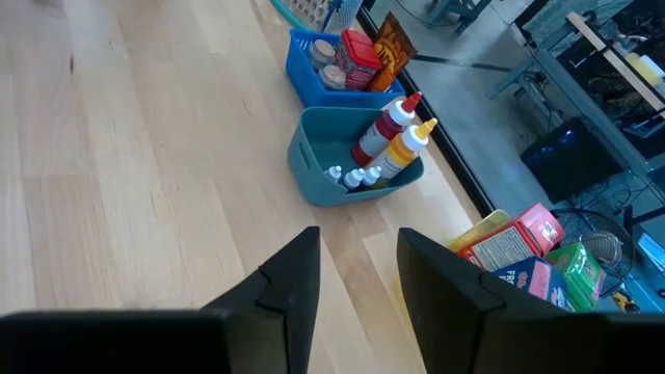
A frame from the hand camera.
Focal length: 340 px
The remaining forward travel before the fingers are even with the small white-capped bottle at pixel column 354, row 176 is 0.257 meters.
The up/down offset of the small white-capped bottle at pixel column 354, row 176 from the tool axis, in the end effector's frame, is 0.066 meters down.
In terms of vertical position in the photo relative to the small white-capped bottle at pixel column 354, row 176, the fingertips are further down.
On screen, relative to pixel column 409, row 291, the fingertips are higher.
